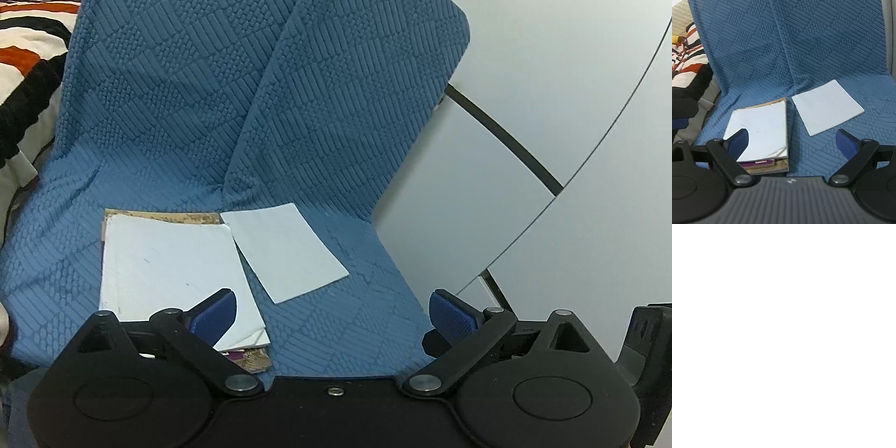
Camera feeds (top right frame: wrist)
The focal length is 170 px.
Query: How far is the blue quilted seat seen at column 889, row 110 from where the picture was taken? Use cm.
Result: It's about 43.8 cm away.
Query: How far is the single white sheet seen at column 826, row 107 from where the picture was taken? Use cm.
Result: It's about 52.4 cm away.
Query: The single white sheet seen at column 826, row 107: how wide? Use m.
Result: Approximately 0.177 m.
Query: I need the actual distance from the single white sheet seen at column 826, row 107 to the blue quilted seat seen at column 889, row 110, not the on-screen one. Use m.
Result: Roughly 0.199 m in a straight line.
